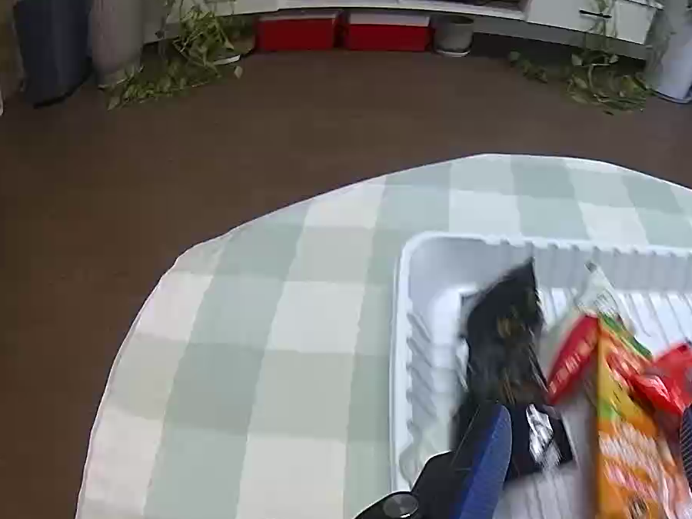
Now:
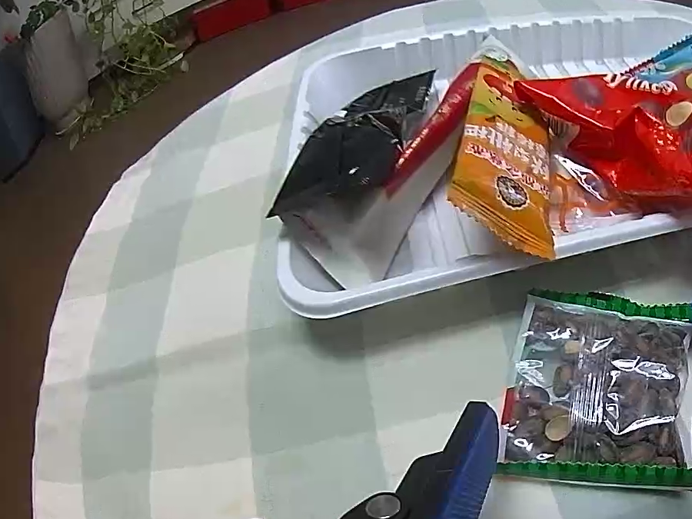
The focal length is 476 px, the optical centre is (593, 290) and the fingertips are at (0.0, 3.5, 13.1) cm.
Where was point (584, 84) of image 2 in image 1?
[690, 371]
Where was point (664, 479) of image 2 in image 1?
out of view
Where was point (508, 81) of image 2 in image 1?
[624, 357]
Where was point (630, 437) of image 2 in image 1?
out of view
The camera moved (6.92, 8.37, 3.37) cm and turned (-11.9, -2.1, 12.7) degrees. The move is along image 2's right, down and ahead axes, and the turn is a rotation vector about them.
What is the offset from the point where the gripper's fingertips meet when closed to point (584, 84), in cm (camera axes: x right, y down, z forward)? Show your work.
In image 1: (690, 371)
Lens distortion: too large to triangulate
Estimated depth ≈ 21.6 cm
Right of the camera ≈ -0.4 cm
Down from the camera ≈ -10.0 cm
Offset = (right, down, depth) - fingertips = (-0.4, -10.0, 21.6) - (0.0, 3.5, 13.1) = (-0.4, -13.5, 8.5) cm
Between the fingers? no
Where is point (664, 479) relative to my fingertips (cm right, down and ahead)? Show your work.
In image 1: out of view, so can't triangulate
Estimated depth ≈ 15.4 cm
Right of the camera ≈ 2.5 cm
Down from the camera ≈ 6.5 cm
Offset = (right, down, depth) - fingertips = (2.5, 6.5, 15.4) - (0.0, 3.5, 13.1) = (2.5, 3.0, 2.3) cm
Between the fingers? no
